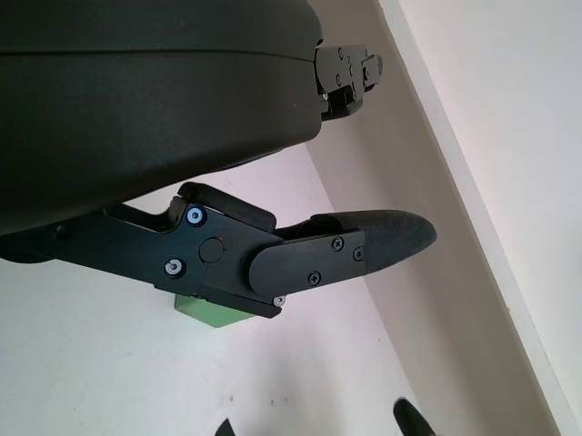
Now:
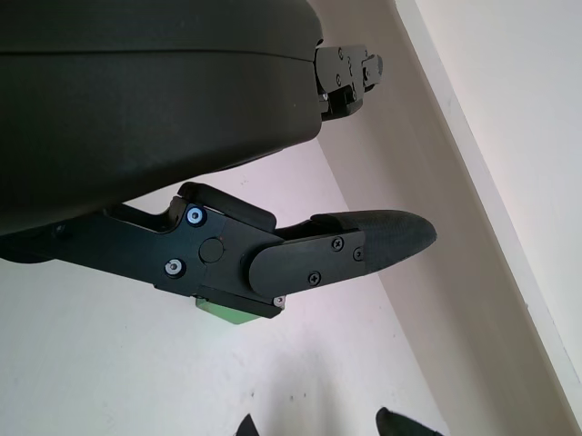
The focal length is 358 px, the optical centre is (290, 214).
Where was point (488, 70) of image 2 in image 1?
[474, 79]
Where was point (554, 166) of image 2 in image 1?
[536, 175]
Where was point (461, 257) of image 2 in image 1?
[446, 263]
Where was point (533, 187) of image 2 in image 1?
[516, 195]
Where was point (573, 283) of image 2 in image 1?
[554, 290]
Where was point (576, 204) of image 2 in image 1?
[557, 212]
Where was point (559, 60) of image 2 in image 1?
[541, 71]
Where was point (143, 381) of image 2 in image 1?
[118, 385]
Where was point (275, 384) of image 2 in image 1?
[256, 388]
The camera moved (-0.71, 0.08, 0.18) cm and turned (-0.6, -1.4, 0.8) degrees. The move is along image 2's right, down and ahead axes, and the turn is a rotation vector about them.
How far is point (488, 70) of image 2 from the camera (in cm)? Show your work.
Match in image 1: (474, 79)
Lens distortion: small
Without the rotation = (474, 79) rotated by (0.6, 1.4, -0.8) degrees = (484, 70)
Shift in x = 484 − 488 = -4 px, too small to triangulate
Depth by eye ≈ 54.1 cm
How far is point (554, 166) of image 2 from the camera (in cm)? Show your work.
Match in image 1: (536, 175)
Lens distortion: small
Without the rotation = (536, 175) rotated by (0.6, 1.4, -0.8) degrees = (549, 167)
Shift in x = 549 − 554 = -5 px, too small to triangulate
Depth by eye ≈ 54.3 cm
